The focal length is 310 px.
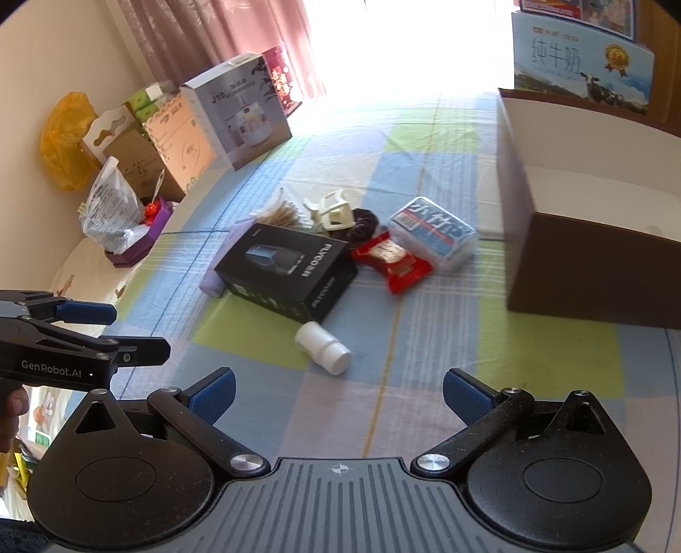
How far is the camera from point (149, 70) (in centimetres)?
134.1

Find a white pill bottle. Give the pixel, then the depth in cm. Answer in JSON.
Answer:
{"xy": [323, 348], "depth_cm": 26.1}

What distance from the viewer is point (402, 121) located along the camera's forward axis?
507 mm

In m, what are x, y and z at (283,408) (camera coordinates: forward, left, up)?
(0.263, 0.049, -0.099)

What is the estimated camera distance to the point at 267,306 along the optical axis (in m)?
0.323

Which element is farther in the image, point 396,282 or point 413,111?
point 413,111

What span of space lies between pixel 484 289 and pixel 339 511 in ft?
0.922

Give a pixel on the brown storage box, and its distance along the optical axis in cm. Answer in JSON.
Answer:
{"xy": [587, 259], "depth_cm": 17.9}

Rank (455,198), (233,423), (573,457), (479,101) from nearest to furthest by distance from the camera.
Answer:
(573,457)
(233,423)
(455,198)
(479,101)

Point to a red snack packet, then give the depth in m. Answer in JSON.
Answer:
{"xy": [392, 262], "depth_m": 0.298}

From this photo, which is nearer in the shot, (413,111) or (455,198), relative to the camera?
(455,198)

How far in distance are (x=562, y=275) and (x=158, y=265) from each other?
0.512 metres

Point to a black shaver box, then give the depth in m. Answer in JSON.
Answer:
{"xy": [287, 270], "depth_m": 0.299}

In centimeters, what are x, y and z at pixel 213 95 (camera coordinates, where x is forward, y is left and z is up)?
(41.7, 20.6, 32.7)

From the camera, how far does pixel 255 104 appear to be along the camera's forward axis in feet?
1.545

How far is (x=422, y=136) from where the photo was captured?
46.5 cm

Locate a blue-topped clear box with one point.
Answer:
[432,236]

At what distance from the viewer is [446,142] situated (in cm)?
44.0

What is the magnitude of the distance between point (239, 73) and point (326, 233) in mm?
345

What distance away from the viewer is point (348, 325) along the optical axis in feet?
0.983

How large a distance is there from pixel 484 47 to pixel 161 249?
1.668 m

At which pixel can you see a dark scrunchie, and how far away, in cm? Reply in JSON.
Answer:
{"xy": [364, 221], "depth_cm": 33.5}

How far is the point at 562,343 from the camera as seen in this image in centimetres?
23.2
